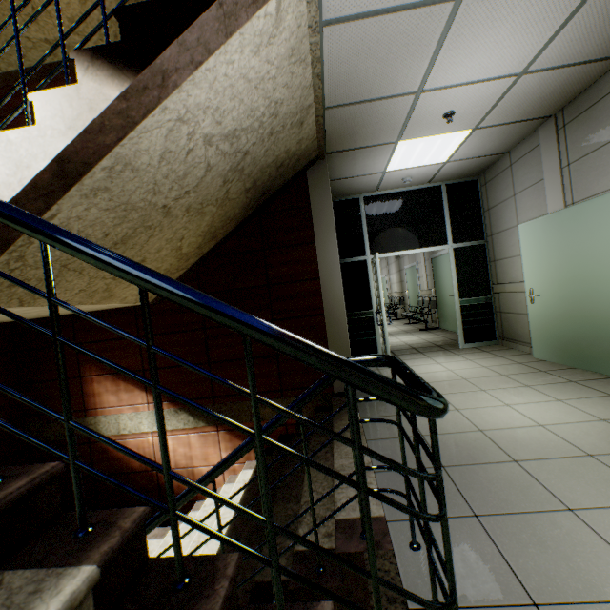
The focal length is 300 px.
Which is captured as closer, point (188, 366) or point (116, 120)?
point (188, 366)

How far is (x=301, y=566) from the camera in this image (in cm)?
173

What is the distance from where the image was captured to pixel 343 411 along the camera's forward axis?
351cm

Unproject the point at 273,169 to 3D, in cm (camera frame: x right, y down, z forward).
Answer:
(-36, -155, 348)

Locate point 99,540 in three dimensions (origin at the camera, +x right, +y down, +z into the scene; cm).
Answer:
(-60, 69, 89)

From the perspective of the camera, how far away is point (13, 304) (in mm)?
2389

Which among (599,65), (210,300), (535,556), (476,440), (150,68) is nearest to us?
(210,300)

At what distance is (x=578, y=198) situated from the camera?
3.75 meters

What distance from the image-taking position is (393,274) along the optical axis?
14773 millimetres

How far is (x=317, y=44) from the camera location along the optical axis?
89.4 inches

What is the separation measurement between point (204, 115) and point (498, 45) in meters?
2.58

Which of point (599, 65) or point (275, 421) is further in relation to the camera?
point (599, 65)

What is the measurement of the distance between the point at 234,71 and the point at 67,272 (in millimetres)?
2028

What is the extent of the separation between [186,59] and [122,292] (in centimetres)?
254

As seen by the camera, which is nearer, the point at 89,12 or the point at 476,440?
the point at 89,12

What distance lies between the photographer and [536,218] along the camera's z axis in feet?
13.9

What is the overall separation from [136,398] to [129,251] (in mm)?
2645

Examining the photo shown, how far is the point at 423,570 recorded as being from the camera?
1.43 meters

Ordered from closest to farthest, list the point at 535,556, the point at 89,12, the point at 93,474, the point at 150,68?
1. the point at 93,474
2. the point at 535,556
3. the point at 150,68
4. the point at 89,12

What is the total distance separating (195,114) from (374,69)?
1.70m

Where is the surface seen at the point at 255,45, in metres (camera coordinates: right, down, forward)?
(-0.31, -1.66, 1.95)

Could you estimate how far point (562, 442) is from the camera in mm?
2326

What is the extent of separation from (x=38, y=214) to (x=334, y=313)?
317cm
